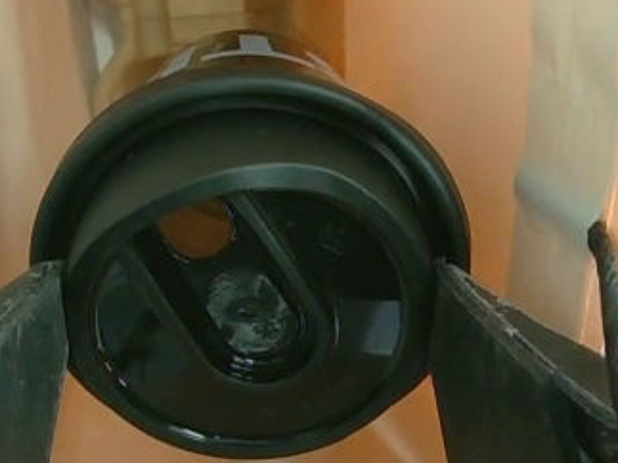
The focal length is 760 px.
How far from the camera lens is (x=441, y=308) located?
126mm

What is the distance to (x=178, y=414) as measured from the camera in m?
0.148

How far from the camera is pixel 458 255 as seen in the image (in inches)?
5.70

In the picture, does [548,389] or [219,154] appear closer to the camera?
[548,389]

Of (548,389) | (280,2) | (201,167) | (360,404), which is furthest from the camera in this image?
(280,2)

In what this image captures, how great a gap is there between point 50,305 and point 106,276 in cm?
1.8

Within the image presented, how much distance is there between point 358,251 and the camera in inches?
5.41

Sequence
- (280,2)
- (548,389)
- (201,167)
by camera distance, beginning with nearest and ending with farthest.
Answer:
(548,389)
(201,167)
(280,2)

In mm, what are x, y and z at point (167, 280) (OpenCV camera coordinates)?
(-26, 9, 135)

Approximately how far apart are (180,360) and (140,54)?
0.198 metres

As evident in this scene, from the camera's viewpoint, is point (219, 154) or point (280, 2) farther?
point (280, 2)

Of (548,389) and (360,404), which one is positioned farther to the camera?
(360,404)

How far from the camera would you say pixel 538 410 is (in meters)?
0.084

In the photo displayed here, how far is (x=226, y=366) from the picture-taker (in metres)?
0.145

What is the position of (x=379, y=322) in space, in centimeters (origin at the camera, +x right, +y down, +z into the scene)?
(1.3, 1.7, 14.3)

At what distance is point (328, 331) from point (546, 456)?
2.49 inches

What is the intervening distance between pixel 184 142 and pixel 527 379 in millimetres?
71

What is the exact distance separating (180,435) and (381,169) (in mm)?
63

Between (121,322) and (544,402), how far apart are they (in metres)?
0.082

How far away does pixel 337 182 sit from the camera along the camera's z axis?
0.126 meters

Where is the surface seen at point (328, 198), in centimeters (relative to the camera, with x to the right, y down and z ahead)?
(0.3, -0.6, 12.8)

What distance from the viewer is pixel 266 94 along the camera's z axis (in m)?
0.136

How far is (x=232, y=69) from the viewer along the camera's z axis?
0.446 ft
